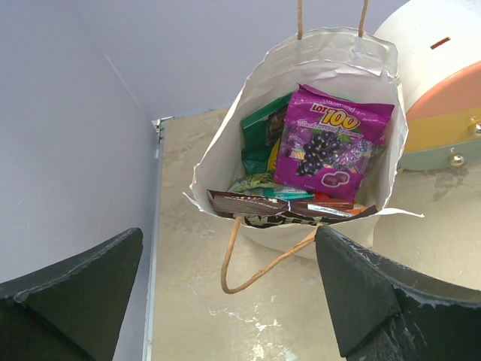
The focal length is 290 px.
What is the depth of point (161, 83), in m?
0.677
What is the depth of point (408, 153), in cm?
47.1
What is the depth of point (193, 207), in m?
0.617
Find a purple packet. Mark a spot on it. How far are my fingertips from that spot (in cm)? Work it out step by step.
Where the fingertips would meet: pixel (228, 232), depth ≈ 14.8 cm
Purple packet: pixel (333, 135), depth ≈ 41.7 cm
Ahead = object depth - fingertip depth = 41.7 - 14.8 = 26.9 cm
Right of the fingertips ≈ 13.5 cm
Down from the fingertips ≈ -9.2 cm
Distance = √(ahead² + right² + down²) = √(26.9² + 13.5² + (-9.2)²) = 31.5 cm
